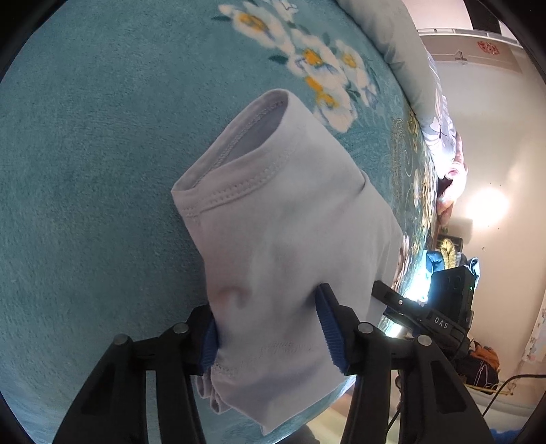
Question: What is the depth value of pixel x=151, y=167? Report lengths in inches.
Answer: 3.3 inches

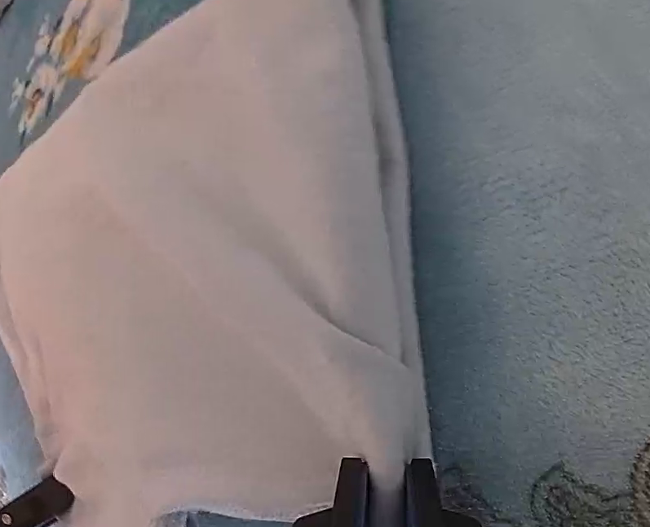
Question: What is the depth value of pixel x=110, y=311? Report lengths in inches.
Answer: 6.8 inches

